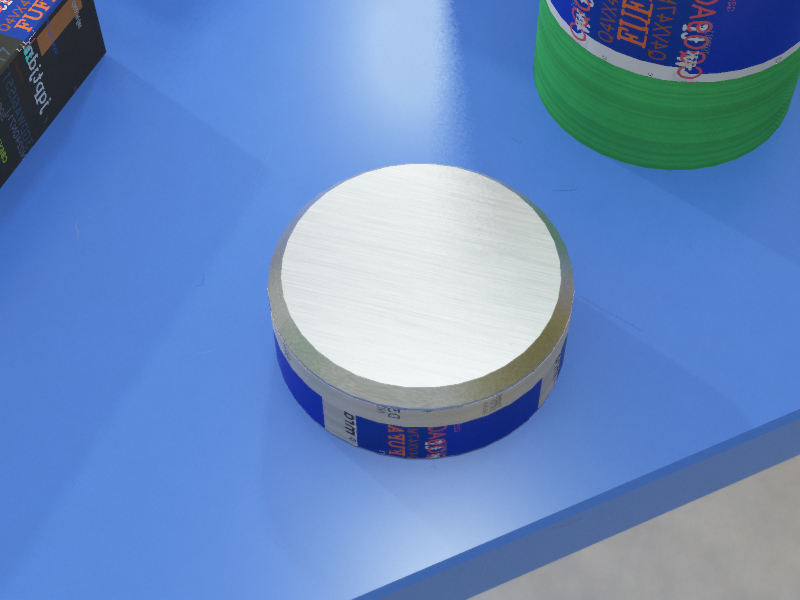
The can near column 420, row 309 lies at a distance from pixel column 331, row 374 of about 3.1 cm.
Ranking pixel column 538, row 329 and pixel column 468, row 21 by depth, the farther comes out as pixel column 468, row 21.
The photo places the can near column 420, row 309 at a depth of 37.0 cm.
The estimated distance from pixel column 148, row 409 to pixel column 572, row 249 is 13.8 cm.
The segment joining pixel column 526, row 411 and pixel column 468, row 21 has a length of 16.8 cm.
The distance between the lens and pixel column 331, row 374 is 36.0 cm.
